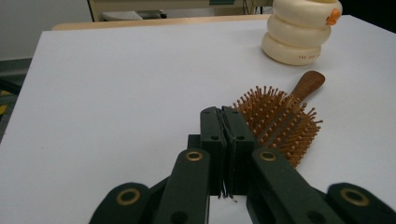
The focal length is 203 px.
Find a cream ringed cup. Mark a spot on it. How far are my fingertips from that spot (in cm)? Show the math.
Where the fingertips would meet: pixel (215, 125), depth ≈ 11.4 cm
Cream ringed cup: pixel (300, 32), depth ≈ 30.9 cm
Forward = object depth - fingertip depth = 30.9 - 11.4 = 19.5 cm
Right of the fingertips ≈ 14.7 cm
Down from the fingertips ≈ -13.0 cm
Distance = √(forward² + right² + down²) = √(19.5² + 14.7² + (-13.0)²) = 27.7 cm
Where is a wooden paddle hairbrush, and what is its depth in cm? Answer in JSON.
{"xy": [281, 116], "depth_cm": 19.2}
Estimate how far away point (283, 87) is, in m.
0.300
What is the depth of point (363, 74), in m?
0.352
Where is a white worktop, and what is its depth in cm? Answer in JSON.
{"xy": [116, 93], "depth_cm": 25.6}
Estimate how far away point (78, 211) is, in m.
0.152
